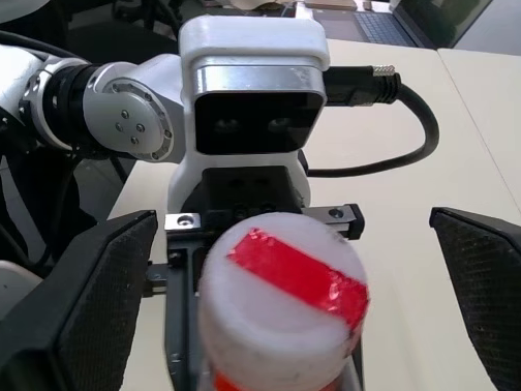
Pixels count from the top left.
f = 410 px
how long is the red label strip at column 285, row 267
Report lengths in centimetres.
around 3.2 centimeters
